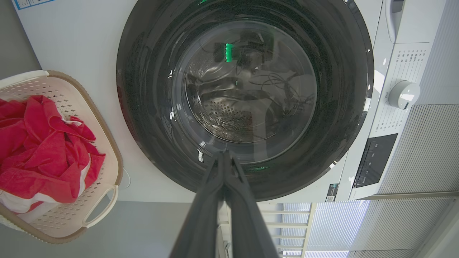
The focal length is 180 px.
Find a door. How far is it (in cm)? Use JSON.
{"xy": [150, 107], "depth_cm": 32.6}
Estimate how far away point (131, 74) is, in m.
0.295
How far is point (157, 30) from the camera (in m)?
0.262
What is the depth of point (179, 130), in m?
0.371
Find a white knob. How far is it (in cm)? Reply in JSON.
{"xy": [403, 94], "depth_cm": 29.6}
